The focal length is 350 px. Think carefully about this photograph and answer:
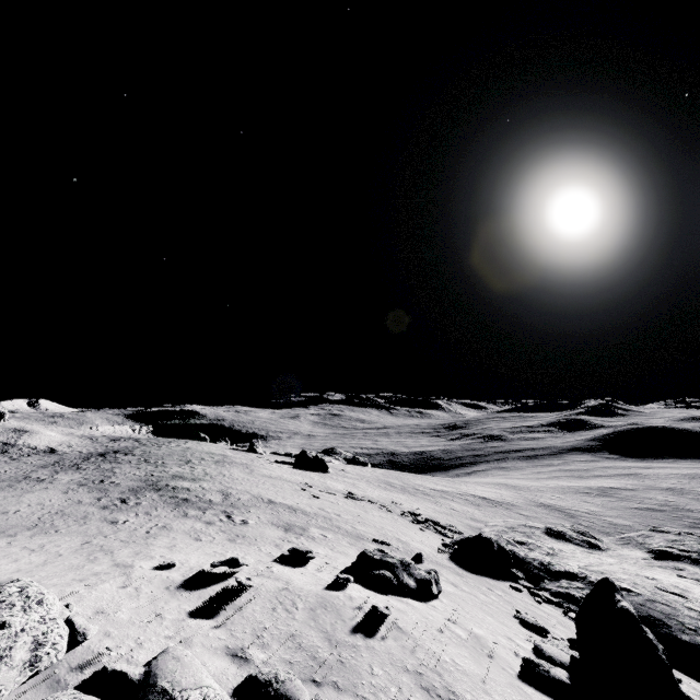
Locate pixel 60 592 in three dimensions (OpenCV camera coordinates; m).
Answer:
(-6.46, 5.41, 7.82)

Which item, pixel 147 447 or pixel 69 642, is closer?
pixel 69 642

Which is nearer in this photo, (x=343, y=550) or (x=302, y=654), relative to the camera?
(x=302, y=654)

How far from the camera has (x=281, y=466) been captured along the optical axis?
48.0 metres

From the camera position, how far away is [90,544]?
13.6m

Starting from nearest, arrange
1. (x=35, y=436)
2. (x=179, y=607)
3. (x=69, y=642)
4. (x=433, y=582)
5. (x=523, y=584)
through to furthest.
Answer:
(x=69, y=642)
(x=179, y=607)
(x=433, y=582)
(x=523, y=584)
(x=35, y=436)

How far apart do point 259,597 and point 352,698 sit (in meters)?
3.74

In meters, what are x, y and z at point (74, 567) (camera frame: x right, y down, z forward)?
(-8.08, 6.38, 10.28)

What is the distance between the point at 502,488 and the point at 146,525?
62420mm

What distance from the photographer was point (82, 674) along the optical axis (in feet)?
17.5

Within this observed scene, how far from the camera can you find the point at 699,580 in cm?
2430

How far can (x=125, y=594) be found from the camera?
26.7ft

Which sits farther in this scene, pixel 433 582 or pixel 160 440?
pixel 160 440

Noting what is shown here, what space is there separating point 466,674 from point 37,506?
78.8 feet

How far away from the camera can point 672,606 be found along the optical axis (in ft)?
58.2

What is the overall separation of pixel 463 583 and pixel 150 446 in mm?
51977

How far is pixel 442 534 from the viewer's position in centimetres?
2931

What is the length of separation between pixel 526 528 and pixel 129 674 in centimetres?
3687

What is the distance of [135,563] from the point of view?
10.6 m

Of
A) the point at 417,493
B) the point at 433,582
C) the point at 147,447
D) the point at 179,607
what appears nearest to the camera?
the point at 179,607

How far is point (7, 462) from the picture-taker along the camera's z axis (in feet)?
130

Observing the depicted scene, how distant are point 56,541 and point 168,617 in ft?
33.6

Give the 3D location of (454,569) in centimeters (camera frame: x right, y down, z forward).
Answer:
(558, 1171, 1869)
